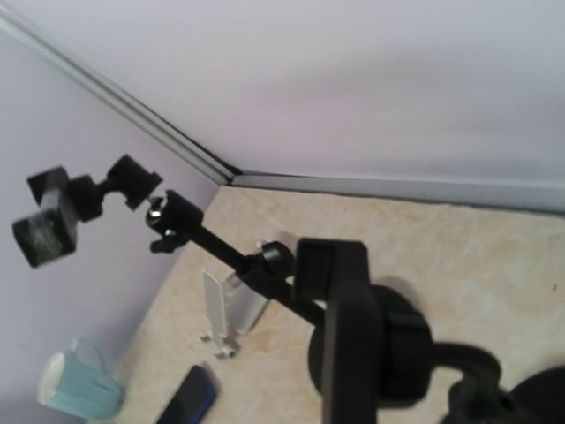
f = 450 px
Are the camera and the spot at x=403, y=109 separated by more than 70 centimetres? Answer yes or no.

no

What's the distance to the spot at x=312, y=47 from the camera position?

35.0 centimetres

how much farther is the spot at x=119, y=48 compared to the spot at x=296, y=359

11.3 centimetres

If I'm looking through this camera, how far away is the spot at x=380, y=100?

36.8 centimetres

how about the spot at x=41, y=389, is it farther than 110 centimetres from the camera
Answer yes or no.

no

What's the z-distance of the spot at x=291, y=264 from the camera?

29.4 centimetres

Measure how far the spot at x=380, y=100 and the spot at x=403, y=109 are from each other.

2.1 centimetres

